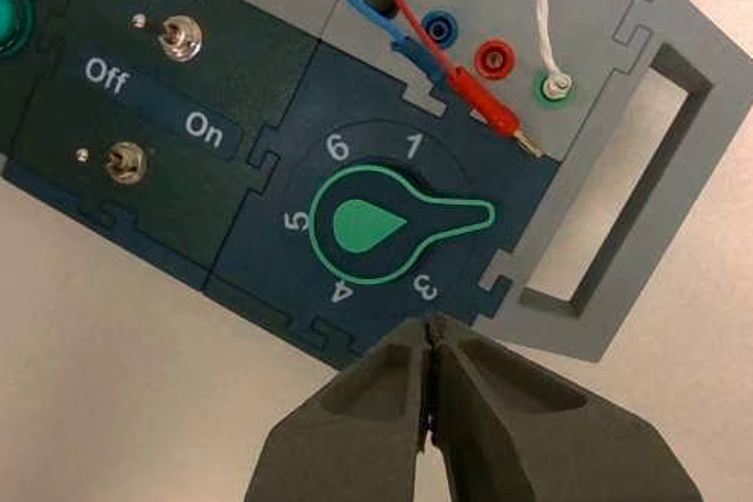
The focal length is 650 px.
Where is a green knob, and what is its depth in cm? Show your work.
Location: (375, 225)
Edges: (378, 283), (412, 184)
Apparent size = sqrt((412 - 378)**2 + (283 - 184)**2) = 105 px
Real size ~ 3.6 cm
Distance = focal length * real size / apparent size = 650 * 3.6 / 105 = 22.3 cm
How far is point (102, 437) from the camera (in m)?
0.362
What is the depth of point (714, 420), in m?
0.309
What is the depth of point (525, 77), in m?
0.224
